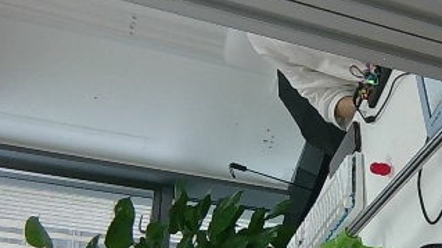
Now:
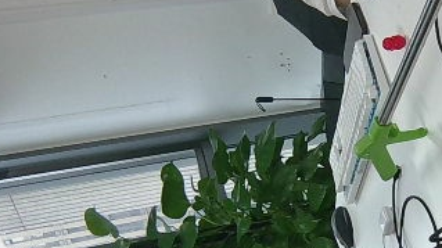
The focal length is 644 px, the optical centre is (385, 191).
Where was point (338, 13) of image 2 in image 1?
[335, 122]
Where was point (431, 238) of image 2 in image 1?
out of view
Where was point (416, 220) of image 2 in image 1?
out of view
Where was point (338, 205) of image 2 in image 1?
out of view
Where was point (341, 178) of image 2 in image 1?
out of view
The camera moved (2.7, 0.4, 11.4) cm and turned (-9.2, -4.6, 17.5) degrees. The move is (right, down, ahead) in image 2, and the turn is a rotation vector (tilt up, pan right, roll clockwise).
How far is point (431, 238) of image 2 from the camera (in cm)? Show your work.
Same point in image 1: out of view, so can't triangulate
Depth by eye ≈ 78.4 cm
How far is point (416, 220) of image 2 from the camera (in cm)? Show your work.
Same point in image 1: out of view, so can't triangulate
Depth by eye ≈ 110.7 cm
